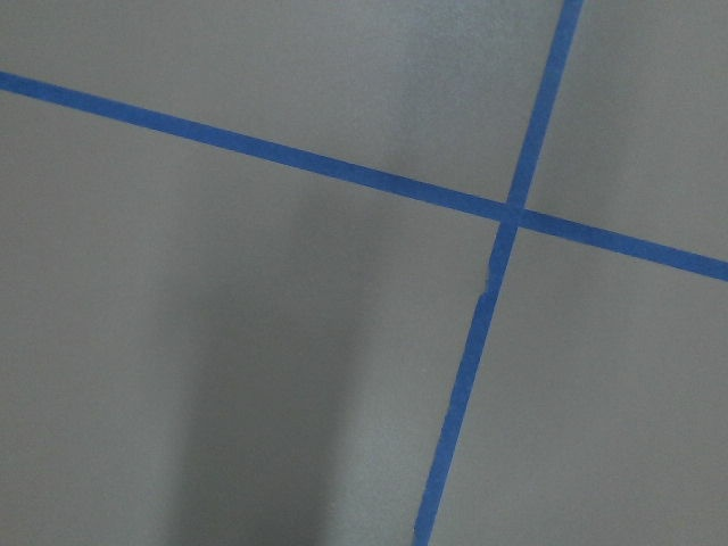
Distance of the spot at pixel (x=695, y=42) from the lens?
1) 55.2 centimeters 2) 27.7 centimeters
2) 27.7 centimeters

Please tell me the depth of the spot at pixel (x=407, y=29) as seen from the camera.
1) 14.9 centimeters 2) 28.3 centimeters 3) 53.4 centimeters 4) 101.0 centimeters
2) 28.3 centimeters

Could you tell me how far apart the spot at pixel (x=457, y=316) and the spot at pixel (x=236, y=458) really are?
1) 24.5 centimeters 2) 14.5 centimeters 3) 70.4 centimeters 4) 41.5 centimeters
2) 14.5 centimeters

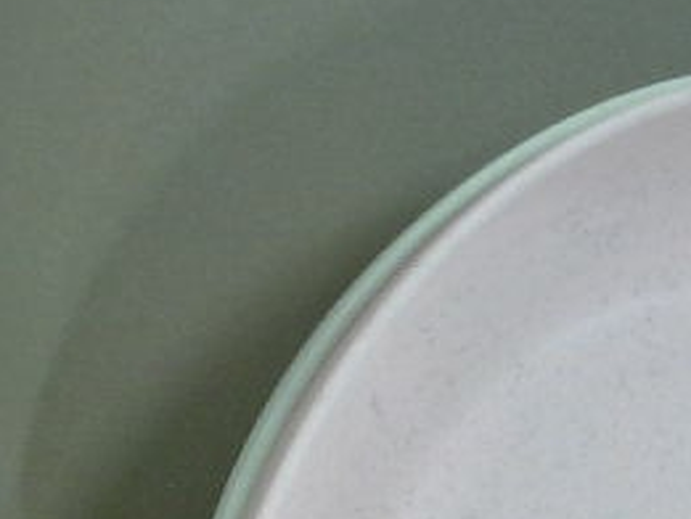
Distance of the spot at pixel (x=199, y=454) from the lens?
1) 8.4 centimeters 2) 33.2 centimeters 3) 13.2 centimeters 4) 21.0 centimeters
4) 21.0 centimeters

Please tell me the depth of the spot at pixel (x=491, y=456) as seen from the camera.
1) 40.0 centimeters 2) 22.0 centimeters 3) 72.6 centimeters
2) 22.0 centimeters

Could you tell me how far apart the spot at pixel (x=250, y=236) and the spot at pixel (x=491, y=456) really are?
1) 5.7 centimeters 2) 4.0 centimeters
1) 5.7 centimeters

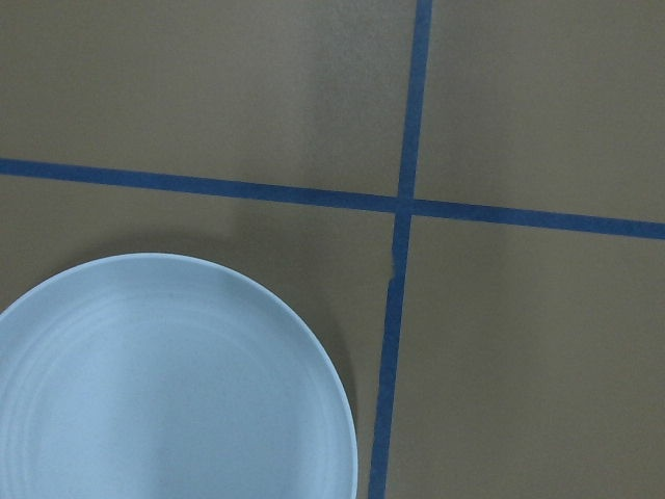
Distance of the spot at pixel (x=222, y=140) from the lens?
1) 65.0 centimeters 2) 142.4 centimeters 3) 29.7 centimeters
3) 29.7 centimeters

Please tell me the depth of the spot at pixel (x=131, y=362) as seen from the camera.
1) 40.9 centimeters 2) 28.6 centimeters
2) 28.6 centimeters

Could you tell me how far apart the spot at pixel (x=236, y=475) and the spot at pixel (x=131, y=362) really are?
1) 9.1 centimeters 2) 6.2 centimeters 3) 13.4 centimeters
1) 9.1 centimeters

